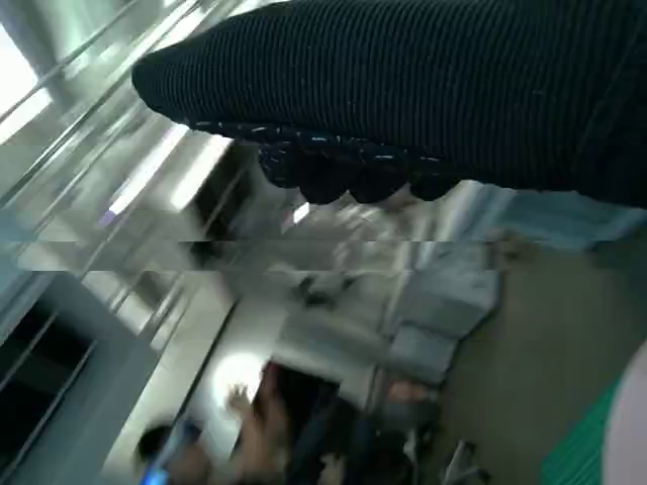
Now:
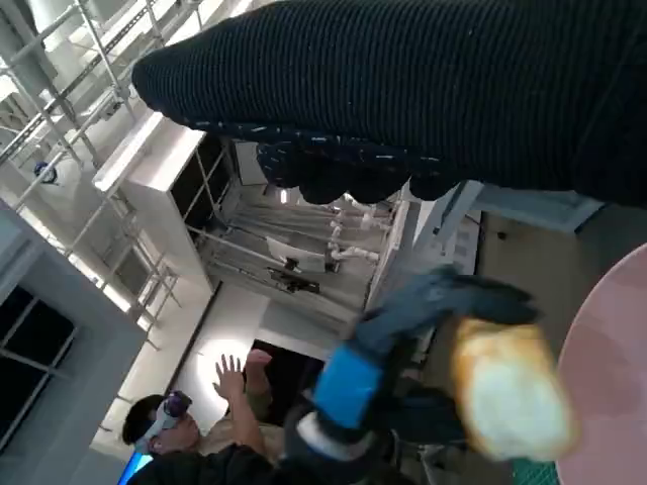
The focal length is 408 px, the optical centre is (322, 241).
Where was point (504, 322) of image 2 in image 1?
moved
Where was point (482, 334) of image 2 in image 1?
moved
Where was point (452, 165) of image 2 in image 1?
on the gripper
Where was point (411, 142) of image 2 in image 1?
on the gripper
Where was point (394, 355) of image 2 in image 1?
moved
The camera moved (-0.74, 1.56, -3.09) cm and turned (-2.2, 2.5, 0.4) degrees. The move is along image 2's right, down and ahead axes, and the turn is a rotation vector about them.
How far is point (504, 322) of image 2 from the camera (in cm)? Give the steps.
Match in image 1: it moved, so can't triangulate
Depth by eye ≈ 17.6 cm
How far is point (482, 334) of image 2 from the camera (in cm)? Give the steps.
Match in image 1: it moved, so can't triangulate
Depth by eye ≈ 17.6 cm
